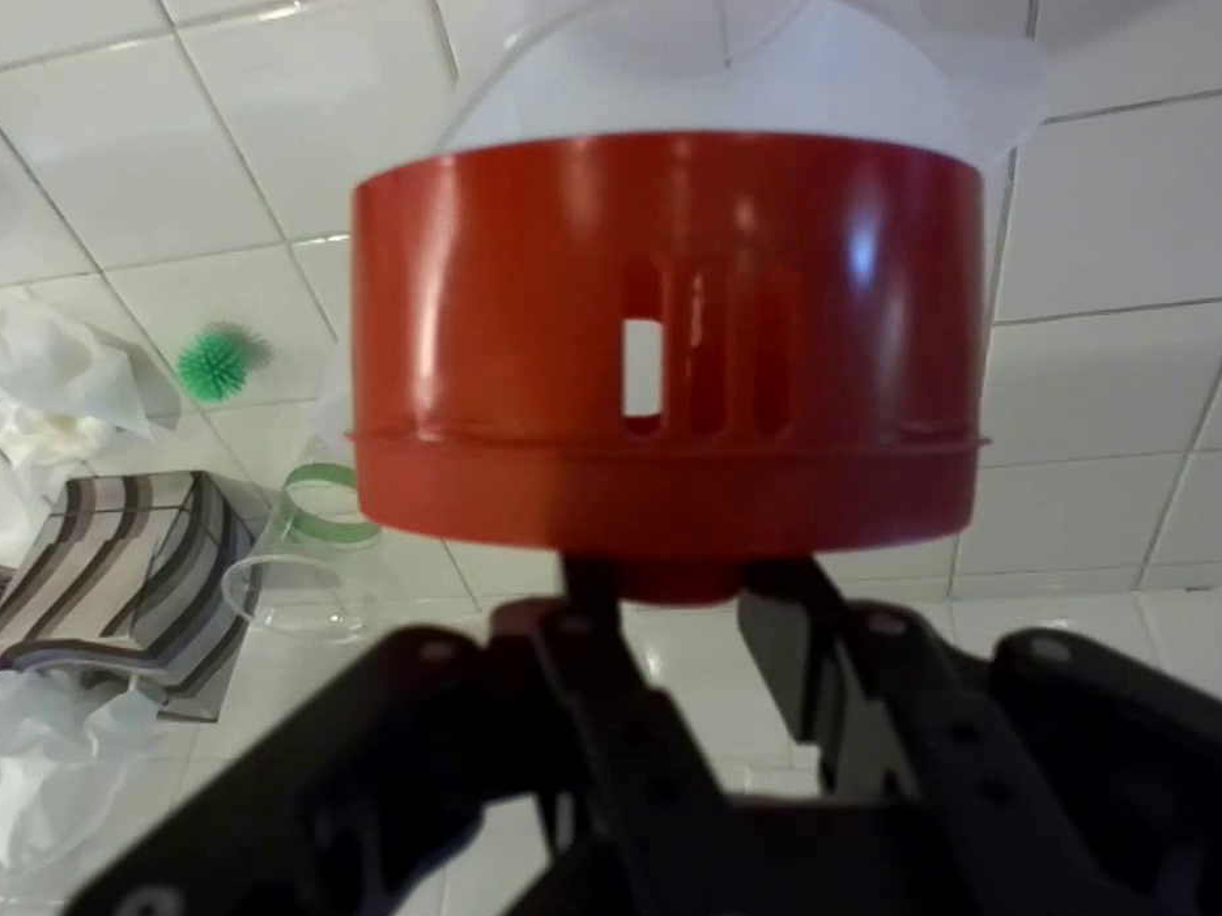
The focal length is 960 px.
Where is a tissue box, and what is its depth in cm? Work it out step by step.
Position in the image: (111, 605)
Opposite edges: (103, 667), (165, 473)
Apparent span = √((165 - 103)² + (667 - 473)²) = 204 px
Real span ≈ 13.4 cm
Depth = focal length × real span / apparent span = 960 × 13.4 / 204 = 63.1 cm
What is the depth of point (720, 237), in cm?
12.8
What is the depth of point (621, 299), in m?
0.130
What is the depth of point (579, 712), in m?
0.099
